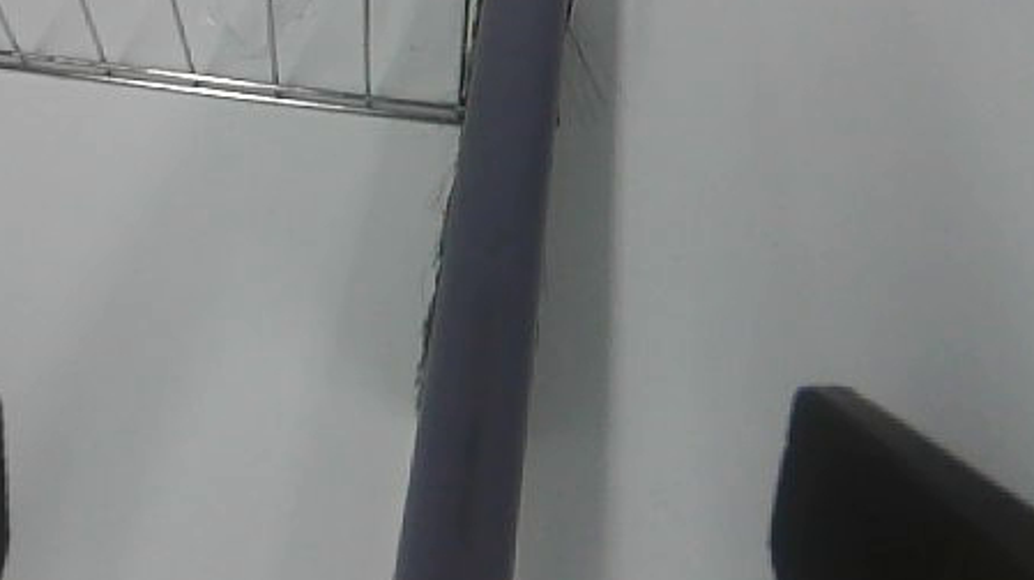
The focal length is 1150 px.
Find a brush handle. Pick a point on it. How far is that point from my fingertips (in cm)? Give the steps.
Where the fingertips would meet: pixel (394, 468), depth: about 12.0 cm
Brush handle: pixel (484, 300), depth: about 32.9 cm
Ahead = object depth - fingertip depth = 32.9 - 12.0 = 20.9 cm
Right of the fingertips: about 2.6 cm
Down from the fingertips: about 0.6 cm
Straight-line distance = sqrt(ahead^2 + right^2 + down^2) = sqrt(20.9^2 + 2.6^2 + 0.6^2) = 21.1 cm
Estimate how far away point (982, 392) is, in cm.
42.1
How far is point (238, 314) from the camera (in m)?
0.435
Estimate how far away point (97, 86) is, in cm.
48.1
